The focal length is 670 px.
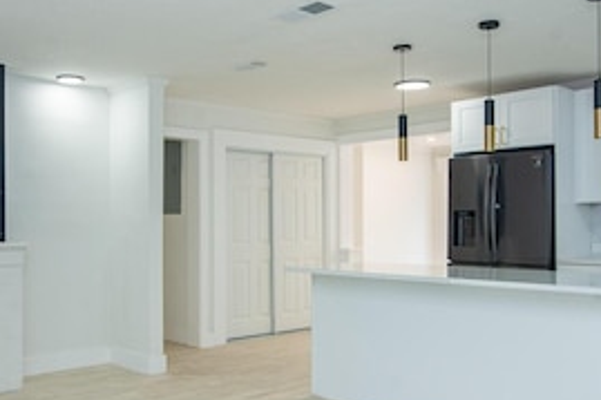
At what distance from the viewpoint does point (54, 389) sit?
16.2 feet

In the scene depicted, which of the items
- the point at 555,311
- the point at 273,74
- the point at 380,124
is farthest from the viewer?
the point at 380,124

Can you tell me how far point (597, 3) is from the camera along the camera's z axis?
3802 millimetres

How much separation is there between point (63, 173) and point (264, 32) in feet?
8.01

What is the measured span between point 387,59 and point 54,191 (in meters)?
2.98

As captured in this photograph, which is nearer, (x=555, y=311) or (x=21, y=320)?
(x=555, y=311)

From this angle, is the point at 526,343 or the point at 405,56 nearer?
the point at 526,343

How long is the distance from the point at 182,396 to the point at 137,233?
1515mm

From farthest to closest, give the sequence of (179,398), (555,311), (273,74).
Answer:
(273,74) → (179,398) → (555,311)

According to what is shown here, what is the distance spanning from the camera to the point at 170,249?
7.26m

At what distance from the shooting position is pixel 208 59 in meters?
4.98

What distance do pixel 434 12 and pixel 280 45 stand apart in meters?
1.15

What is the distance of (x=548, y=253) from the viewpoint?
224 inches

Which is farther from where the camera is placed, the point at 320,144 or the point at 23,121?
the point at 320,144

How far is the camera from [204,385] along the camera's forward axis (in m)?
5.09

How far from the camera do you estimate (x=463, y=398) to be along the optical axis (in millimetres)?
3932

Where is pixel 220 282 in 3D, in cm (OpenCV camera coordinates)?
(-85, 87, 689)

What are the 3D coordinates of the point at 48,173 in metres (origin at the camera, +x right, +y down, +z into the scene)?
(-2.16, -0.22, 5.60)

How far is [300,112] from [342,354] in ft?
11.7

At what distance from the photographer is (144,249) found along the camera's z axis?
5.52 metres

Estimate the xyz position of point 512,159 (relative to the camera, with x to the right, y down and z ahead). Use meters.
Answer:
(1.82, -0.34, 5.86)

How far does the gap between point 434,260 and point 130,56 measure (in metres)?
6.21

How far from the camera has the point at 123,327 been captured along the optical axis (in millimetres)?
5758
